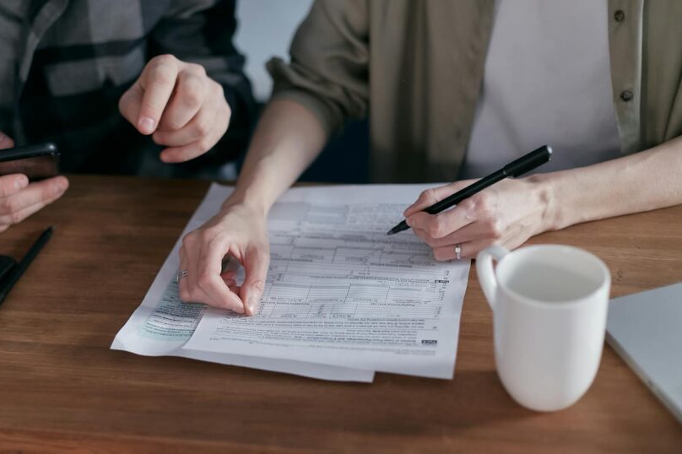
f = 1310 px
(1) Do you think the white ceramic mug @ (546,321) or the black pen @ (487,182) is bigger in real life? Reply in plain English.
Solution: In reality, between the white ceramic mug @ (546,321) and the black pen @ (487,182), the bigger object is the black pen.
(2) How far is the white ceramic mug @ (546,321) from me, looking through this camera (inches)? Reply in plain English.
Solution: Looking through the camera, the white ceramic mug @ (546,321) is about 32.6 inches away.
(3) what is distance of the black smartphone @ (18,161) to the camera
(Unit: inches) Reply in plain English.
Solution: The black smartphone @ (18,161) has a depth from the camera of 43.8 inches.
